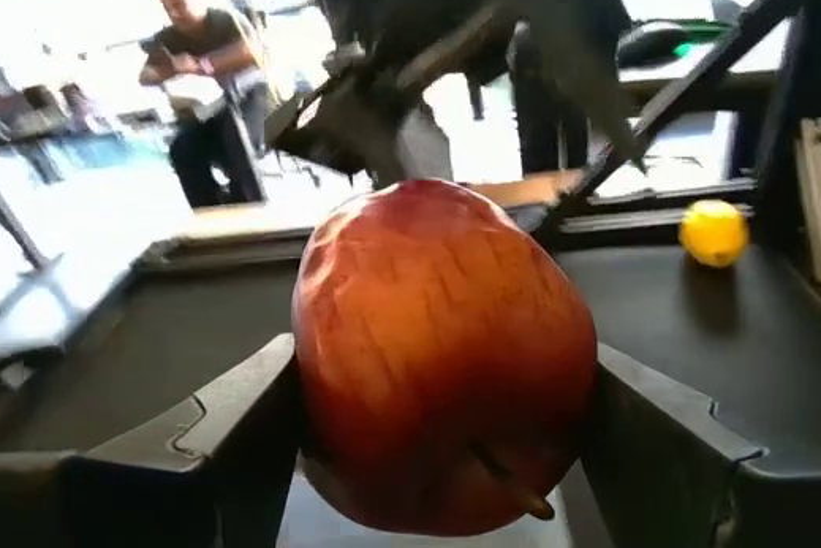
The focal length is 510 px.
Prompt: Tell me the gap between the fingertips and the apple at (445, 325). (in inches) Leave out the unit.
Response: 1.2

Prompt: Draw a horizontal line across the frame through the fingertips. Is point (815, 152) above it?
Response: yes

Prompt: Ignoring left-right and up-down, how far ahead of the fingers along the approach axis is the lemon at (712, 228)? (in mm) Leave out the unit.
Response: 327

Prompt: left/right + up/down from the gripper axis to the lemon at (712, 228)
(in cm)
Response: right: 26.1, down: 6.1

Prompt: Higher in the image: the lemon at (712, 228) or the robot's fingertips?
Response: the lemon at (712, 228)

